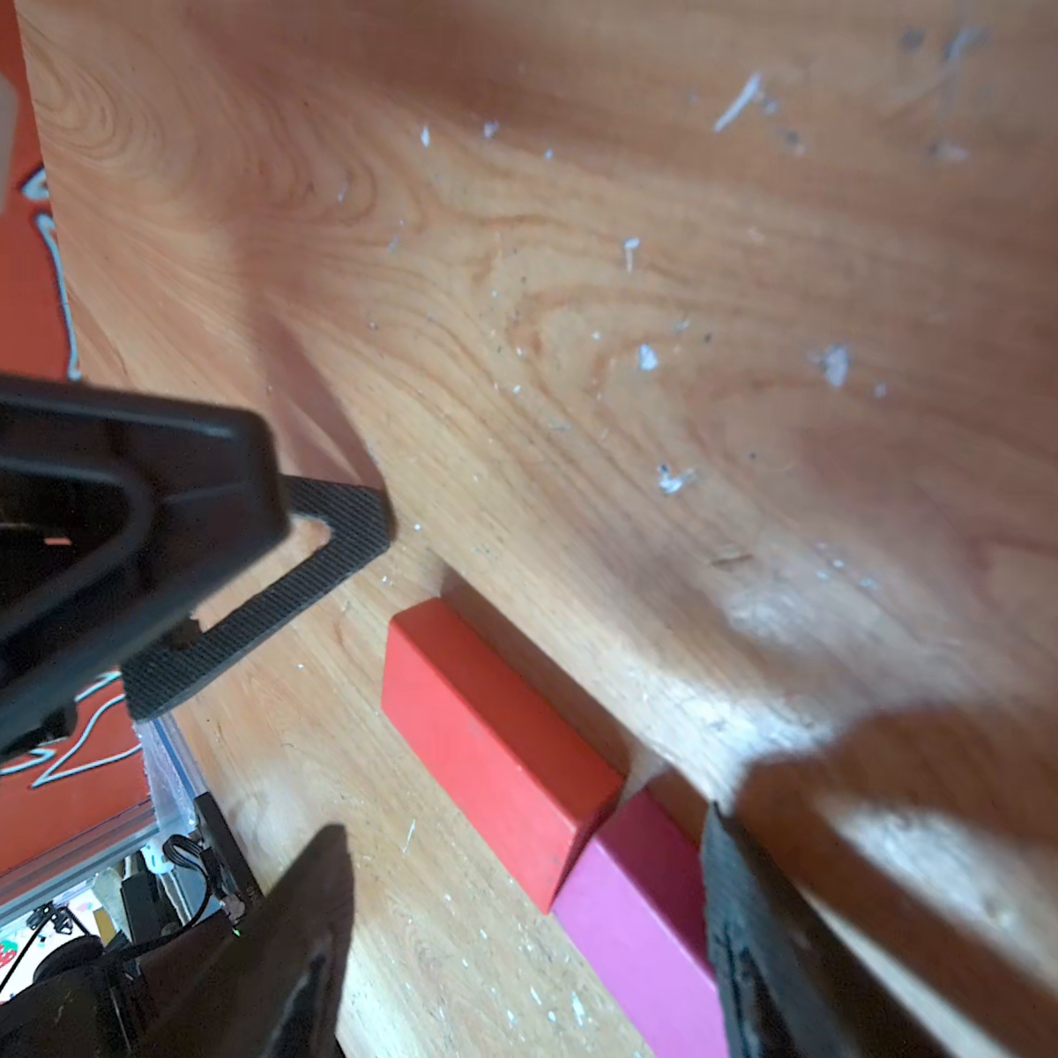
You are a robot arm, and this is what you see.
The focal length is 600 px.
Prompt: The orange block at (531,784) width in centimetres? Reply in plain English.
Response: Somewhere near 3.0 cm.

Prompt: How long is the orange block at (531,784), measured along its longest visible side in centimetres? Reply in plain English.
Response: Looks like 6.0 cm.

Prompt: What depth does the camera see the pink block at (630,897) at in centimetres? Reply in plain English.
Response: 9.8 cm from the camera.

